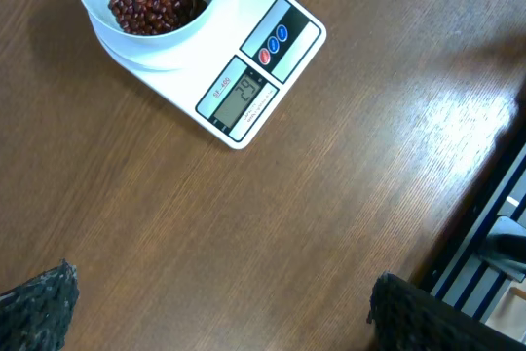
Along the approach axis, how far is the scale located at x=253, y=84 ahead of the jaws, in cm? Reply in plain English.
24.8 cm or so.

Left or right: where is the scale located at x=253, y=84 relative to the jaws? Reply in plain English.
From what I can see, right.

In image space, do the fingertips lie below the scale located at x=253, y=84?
Yes.

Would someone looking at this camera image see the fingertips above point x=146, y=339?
Yes.

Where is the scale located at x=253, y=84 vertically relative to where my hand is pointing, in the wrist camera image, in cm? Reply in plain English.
Just 1.6 cm up.

